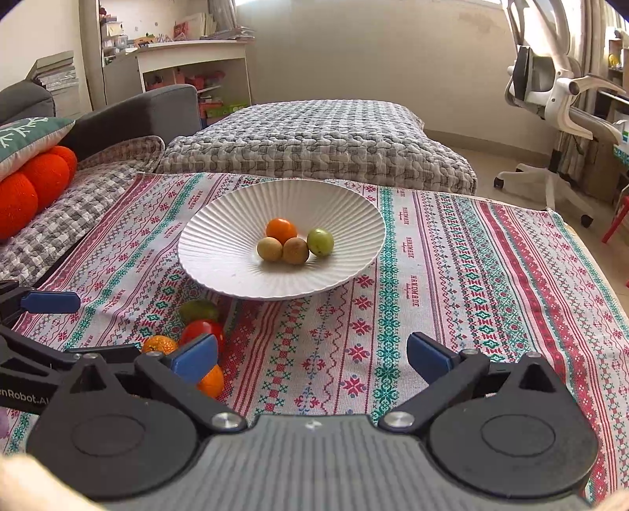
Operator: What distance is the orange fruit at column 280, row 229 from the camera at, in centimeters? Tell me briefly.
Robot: Roughly 30.4 cm.
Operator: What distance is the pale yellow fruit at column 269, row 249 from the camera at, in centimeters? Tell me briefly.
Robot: Roughly 29.0 cm.
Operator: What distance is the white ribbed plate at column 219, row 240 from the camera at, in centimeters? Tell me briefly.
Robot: Roughly 30.6 cm.
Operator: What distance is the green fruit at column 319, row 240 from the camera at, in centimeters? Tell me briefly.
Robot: Roughly 27.6 cm.
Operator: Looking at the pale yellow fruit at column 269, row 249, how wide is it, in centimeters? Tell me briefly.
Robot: The pale yellow fruit at column 269, row 249: about 2.7 cm.
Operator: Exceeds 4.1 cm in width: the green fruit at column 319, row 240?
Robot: no
